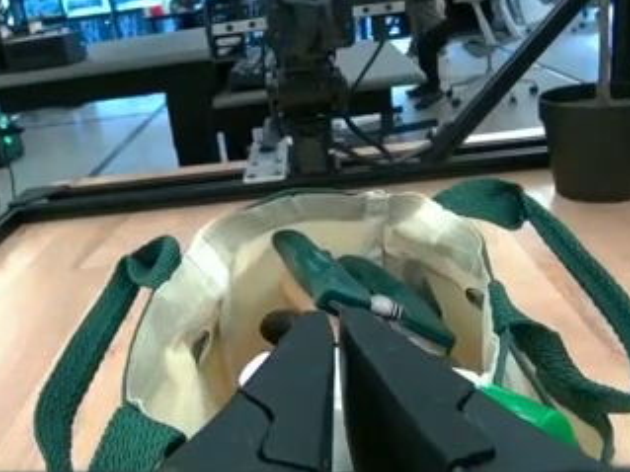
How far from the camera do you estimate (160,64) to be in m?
1.060

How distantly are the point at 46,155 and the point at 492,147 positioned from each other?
362.1cm

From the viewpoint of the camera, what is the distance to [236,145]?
1.107 metres

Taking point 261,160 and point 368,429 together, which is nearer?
point 368,429

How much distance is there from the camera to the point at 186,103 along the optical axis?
1.090 meters

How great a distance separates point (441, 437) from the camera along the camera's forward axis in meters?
0.065

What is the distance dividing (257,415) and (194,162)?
1.097m

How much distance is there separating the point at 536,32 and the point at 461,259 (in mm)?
563

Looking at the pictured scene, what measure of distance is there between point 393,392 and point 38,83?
3.743 feet

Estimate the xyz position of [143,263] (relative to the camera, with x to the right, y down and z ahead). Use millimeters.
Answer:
(-64, 10, 232)

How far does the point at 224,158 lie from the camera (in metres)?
1.127

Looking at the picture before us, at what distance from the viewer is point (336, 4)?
1.758 feet

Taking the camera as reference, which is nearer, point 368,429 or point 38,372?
point 368,429

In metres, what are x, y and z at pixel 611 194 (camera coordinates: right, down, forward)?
(0.288, -0.041, 0.645)

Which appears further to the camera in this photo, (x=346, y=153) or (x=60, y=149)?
(x=60, y=149)

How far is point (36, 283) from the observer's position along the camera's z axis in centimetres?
59.7

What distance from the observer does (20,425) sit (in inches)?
15.38
